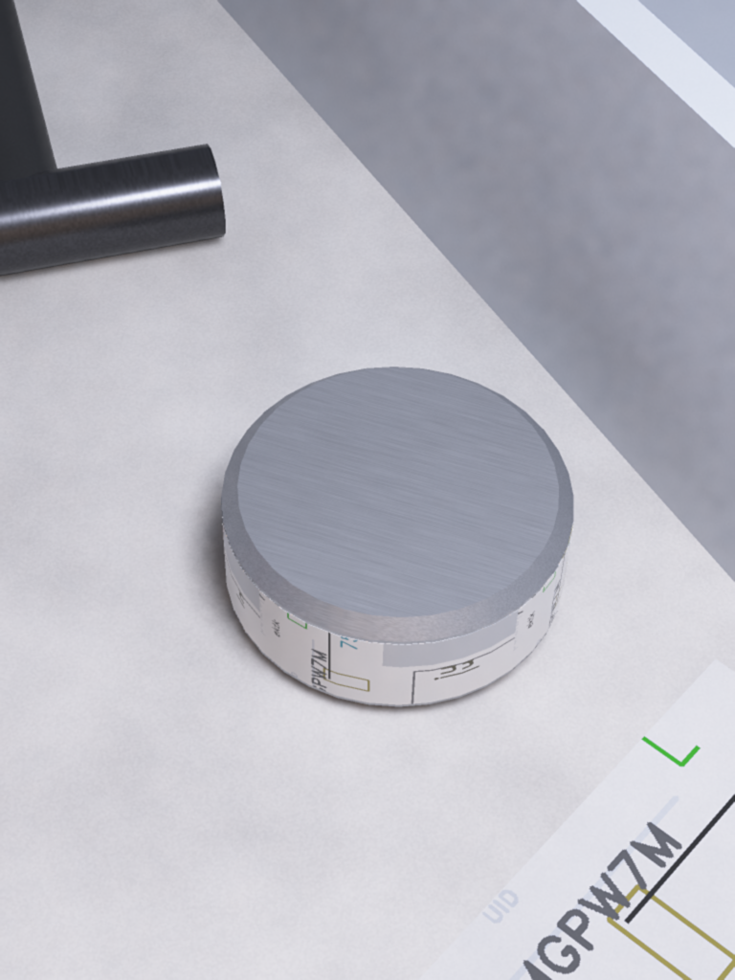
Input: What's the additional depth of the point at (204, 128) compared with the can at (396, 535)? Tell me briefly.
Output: About 14.3 cm.
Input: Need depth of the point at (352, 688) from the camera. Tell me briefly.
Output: Approximately 46.3 cm.
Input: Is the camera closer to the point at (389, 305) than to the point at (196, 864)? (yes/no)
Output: no
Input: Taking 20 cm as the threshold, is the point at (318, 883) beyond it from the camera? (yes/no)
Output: yes
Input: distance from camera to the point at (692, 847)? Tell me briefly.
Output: Maybe 44.9 cm.
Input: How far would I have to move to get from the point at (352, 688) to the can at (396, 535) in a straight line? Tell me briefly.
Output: Just about 3.8 cm.
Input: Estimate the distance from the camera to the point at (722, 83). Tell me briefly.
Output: Close to 43.4 cm.
